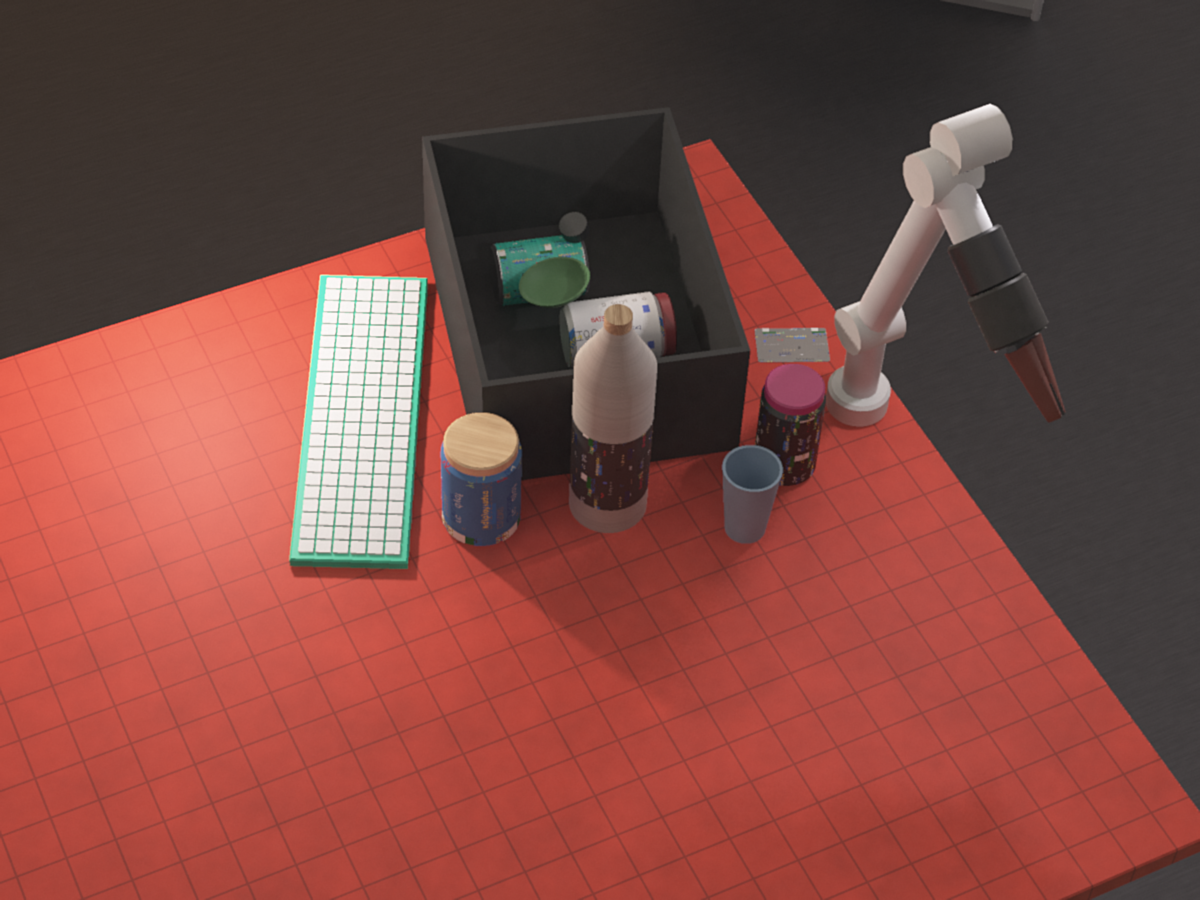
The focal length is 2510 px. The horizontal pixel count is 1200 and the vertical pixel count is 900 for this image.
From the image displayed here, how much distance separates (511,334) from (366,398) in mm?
203

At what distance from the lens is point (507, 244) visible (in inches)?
117.71

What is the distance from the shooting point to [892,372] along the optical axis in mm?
3946

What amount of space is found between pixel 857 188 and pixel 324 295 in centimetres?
144.6

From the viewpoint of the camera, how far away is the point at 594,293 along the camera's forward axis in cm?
304.0

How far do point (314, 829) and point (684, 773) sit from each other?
386 mm

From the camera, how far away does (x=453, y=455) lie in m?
2.70

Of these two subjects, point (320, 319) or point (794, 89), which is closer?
point (320, 319)

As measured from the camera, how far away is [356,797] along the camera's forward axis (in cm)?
257.7

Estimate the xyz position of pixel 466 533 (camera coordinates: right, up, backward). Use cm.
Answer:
(-14.7, -9.2, -277.0)

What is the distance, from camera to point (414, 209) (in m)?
4.14

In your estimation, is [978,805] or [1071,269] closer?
[978,805]

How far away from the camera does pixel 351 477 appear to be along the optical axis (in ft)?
9.27

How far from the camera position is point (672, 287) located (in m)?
3.05

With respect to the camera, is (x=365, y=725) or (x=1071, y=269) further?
(x=1071, y=269)

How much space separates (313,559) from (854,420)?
64.7cm

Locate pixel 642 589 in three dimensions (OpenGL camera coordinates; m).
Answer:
(0.047, -0.153, -2.760)
